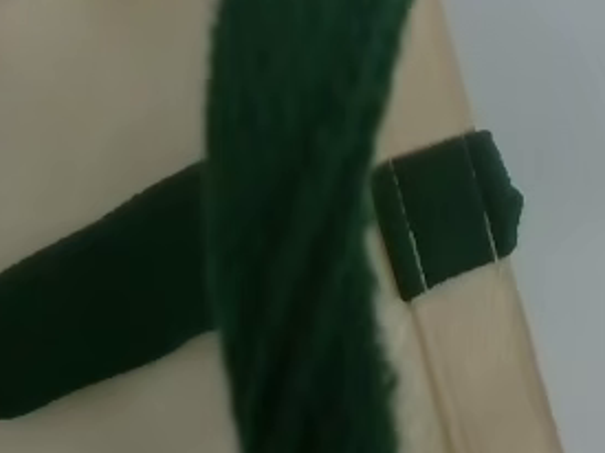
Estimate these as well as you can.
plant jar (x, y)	Plant jar not visible.
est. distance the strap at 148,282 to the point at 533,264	12.7 cm.
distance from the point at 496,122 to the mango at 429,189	Mango not visible.
